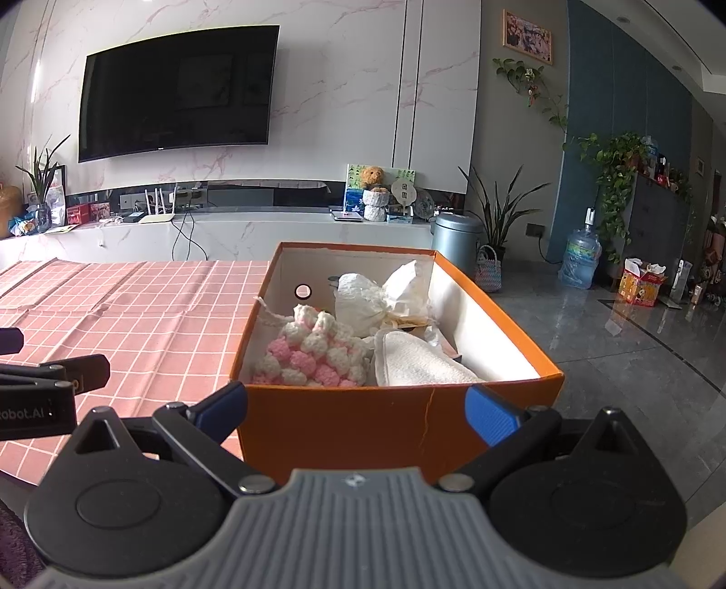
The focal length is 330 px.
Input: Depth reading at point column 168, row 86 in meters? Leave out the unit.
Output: 1.36
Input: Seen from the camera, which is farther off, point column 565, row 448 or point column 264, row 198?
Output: point column 264, row 198
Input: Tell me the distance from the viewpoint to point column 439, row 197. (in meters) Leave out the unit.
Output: 1.98
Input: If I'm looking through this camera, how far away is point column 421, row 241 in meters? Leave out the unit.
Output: 1.82
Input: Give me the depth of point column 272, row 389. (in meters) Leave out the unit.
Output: 0.17
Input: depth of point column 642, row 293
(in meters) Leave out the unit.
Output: 1.90
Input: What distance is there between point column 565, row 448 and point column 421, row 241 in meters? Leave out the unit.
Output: 1.81
